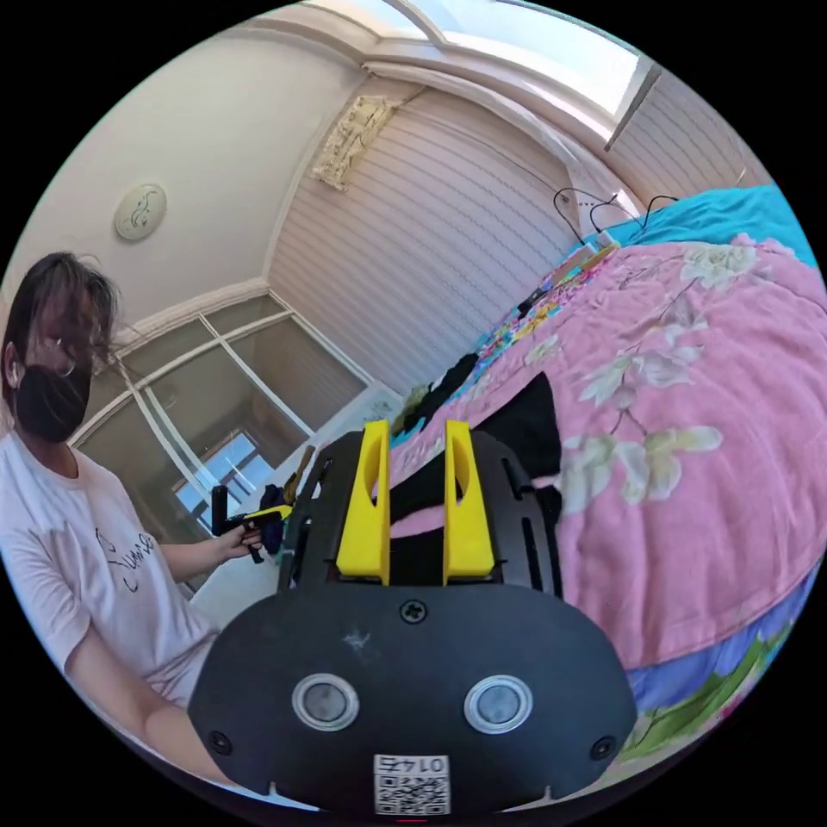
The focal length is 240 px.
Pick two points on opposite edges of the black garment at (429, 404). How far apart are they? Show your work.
Actual size ≈ 52.9 cm
Opposite edges: (404, 432), (476, 355)
Size in pixels = sqrt((476 - 404)^2 + (432 - 355)^2) = 105 px
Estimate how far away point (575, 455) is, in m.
0.186
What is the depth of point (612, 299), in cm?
30.7
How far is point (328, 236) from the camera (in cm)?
160.6
